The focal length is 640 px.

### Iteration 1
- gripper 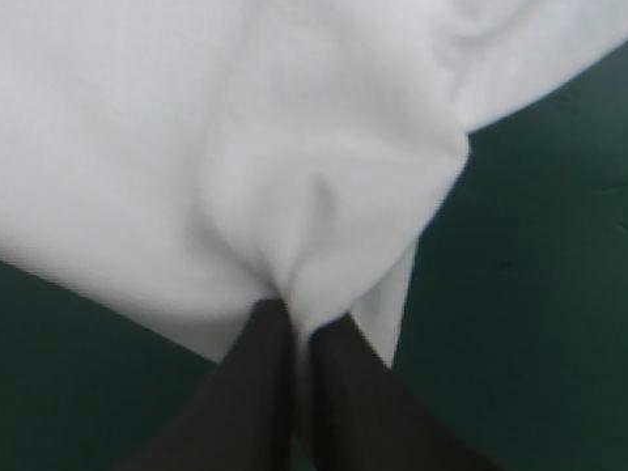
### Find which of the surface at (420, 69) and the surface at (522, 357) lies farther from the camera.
surface at (522, 357)


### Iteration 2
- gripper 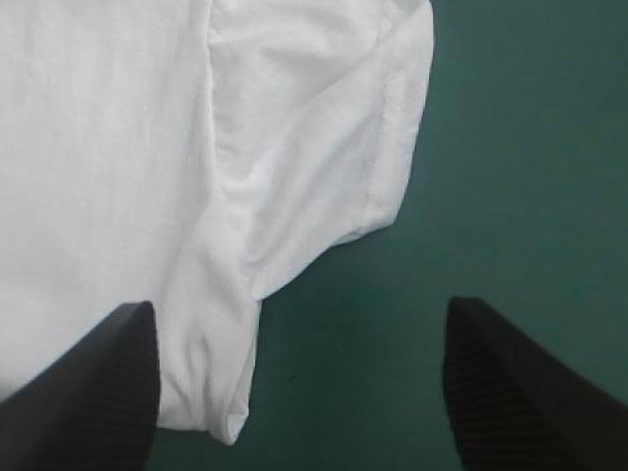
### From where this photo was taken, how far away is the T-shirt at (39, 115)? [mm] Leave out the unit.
304


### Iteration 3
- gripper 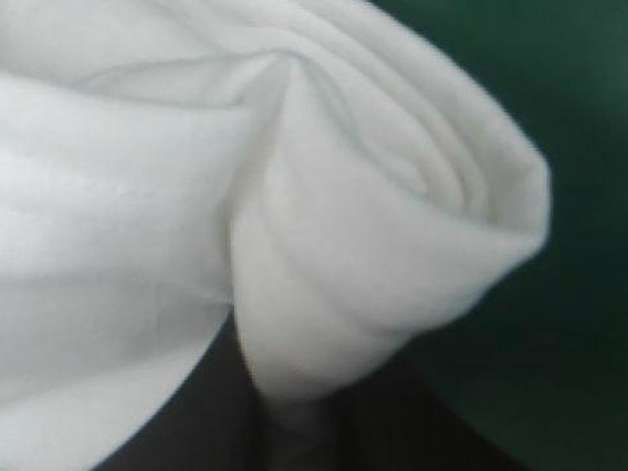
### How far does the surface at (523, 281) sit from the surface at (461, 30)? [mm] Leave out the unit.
42

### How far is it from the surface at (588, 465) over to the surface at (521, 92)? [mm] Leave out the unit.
62

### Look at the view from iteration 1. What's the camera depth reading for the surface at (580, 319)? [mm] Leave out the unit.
153

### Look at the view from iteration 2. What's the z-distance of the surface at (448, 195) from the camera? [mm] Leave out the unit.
311

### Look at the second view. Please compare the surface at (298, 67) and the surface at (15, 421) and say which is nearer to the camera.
surface at (15, 421)

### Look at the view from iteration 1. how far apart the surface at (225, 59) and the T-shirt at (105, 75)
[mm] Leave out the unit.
28

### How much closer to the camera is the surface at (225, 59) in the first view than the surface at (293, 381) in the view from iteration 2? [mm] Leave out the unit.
176

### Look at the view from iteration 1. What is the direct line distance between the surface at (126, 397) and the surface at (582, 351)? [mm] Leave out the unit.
120

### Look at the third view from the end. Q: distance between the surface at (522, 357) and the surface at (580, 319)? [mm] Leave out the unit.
16

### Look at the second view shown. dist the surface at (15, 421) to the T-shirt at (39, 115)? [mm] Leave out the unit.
256

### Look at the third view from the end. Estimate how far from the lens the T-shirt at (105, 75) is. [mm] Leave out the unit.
138

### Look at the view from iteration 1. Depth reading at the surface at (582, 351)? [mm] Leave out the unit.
156

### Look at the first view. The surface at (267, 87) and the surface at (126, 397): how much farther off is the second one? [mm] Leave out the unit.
59

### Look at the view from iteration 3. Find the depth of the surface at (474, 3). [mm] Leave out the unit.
98

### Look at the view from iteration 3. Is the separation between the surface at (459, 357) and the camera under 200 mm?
Yes

